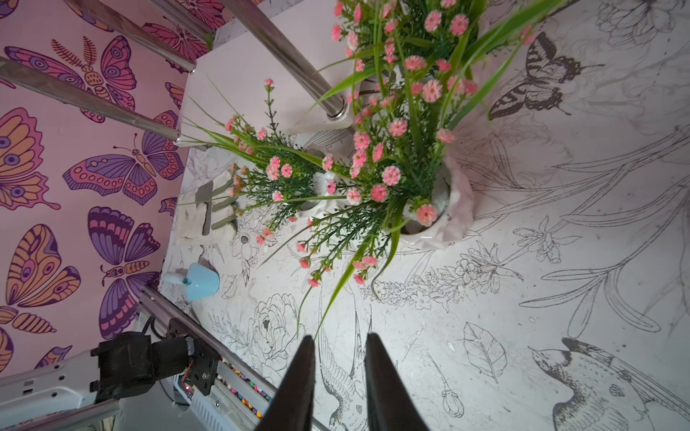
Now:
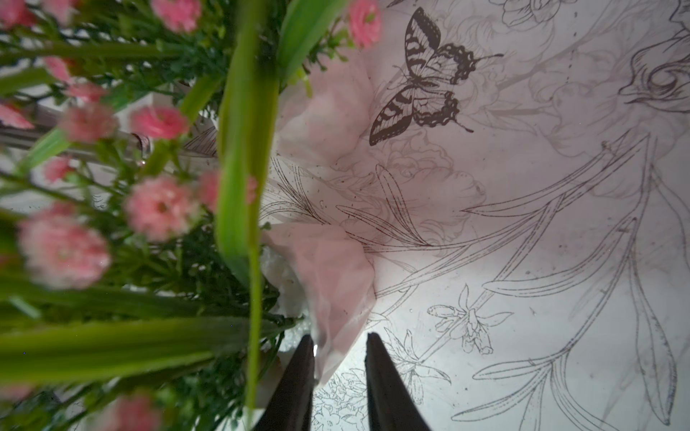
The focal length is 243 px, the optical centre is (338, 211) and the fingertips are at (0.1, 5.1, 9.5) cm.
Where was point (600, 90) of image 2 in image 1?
[680, 91]
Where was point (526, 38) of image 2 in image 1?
[625, 54]
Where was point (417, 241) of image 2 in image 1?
[512, 184]
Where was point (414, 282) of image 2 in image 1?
[506, 212]
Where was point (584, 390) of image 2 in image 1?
[631, 292]
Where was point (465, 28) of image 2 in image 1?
[577, 46]
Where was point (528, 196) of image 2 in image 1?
[608, 159]
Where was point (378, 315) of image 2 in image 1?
[473, 232]
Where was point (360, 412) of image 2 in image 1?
[447, 296]
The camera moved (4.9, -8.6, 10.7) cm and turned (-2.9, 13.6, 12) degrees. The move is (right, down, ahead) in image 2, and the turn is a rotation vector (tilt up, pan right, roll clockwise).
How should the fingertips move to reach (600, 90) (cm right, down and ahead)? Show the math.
Same point in image 1: (680, 91)
Lens distortion: small
Without the rotation = (680, 91) rotated by (2.9, -13.6, -12) degrees = (532, 55)
Parallax in x = 532 - 600 = -68 px
Pixels from centre = 532 - 338 = 194 px
Depth = (focal length · move right - pixels from centre · move ahead) / parallax = (243 · 4.9 - 194 · 10.7) / (-68) = (1190.7 - 2075.8) / (-68) = -885.1 / (-68) = 13.0 cm
Right of the camera ≈ 14.1 cm
Down from the camera ≈ -6.1 cm
From the fingertips = (right, down, depth) - fingertips = (14.1, -6.1, 13.0) - (0.1, 5.1, 9.5) = (14.0, -11.2, 3.5) cm
Is that point where the fingertips would close? no
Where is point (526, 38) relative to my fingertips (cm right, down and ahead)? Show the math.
Same point in image 1: (625, 54)
Lens distortion: small
Without the rotation = (625, 54) rotated by (2.9, -13.6, -12) degrees = (492, 26)
Parallax in x = 492 - 526 = -34 px
Pixels from centre = 492 - 338 = 154 px
Depth = (focal length · move right - pixels from centre · move ahead) / parallax = (243 · 4.9 - 154 · 10.7) / (-34) = (1190.7 - 1647.8) / (-34) = -457.1 / (-34) = 13.4 cm
Right of the camera ≈ 10.4 cm
Down from the camera ≈ -8.9 cm
From the fingertips = (right, down, depth) - fingertips = (10.4, -8.9, 13.4) - (0.1, 5.1, 9.5) = (10.3, -14.0, 3.9) cm
Is that point where the fingertips would close? no
